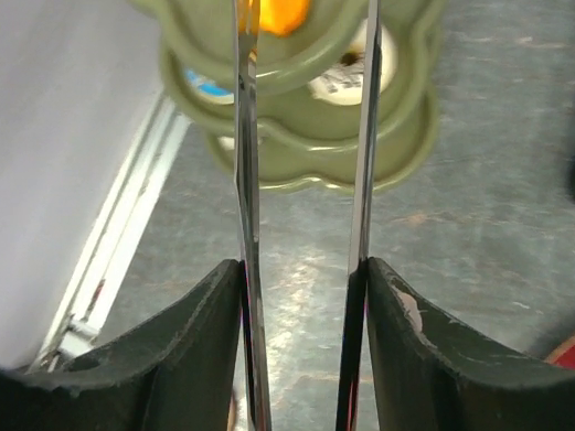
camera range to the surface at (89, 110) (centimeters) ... 49.9
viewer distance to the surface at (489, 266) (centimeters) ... 46.2
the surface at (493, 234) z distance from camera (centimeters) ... 46.4
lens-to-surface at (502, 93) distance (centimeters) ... 47.6
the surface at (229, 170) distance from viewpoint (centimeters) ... 51.8
